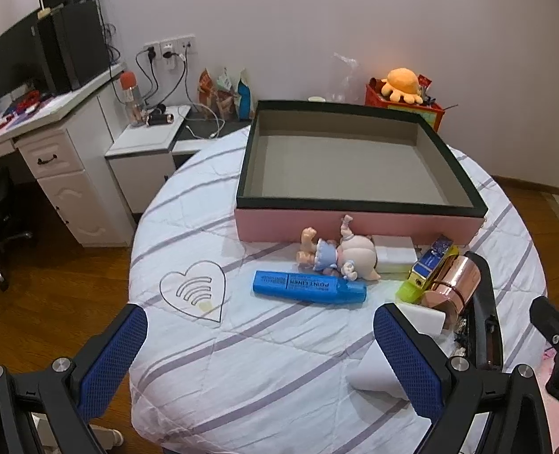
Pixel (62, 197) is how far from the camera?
about 88.5 centimeters
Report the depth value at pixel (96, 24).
about 72.7 centimeters
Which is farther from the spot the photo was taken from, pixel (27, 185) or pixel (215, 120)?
pixel (27, 185)
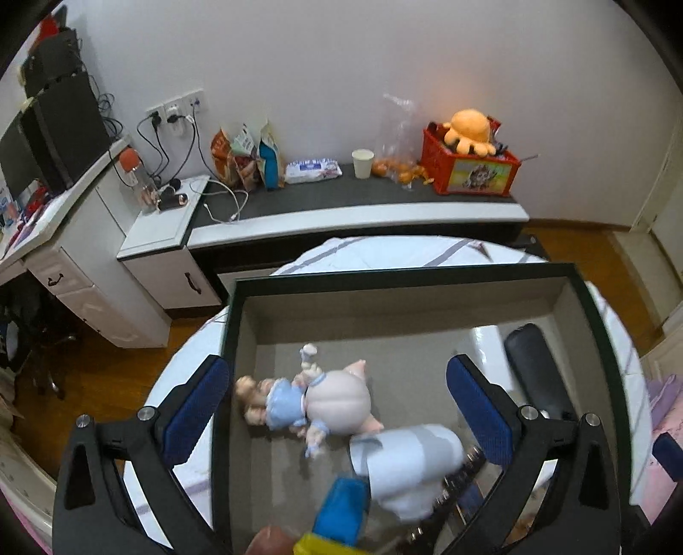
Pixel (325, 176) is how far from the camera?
about 86.7 centimeters
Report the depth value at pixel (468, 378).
about 8.9 centimeters
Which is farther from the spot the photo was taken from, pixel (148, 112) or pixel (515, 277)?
pixel (148, 112)
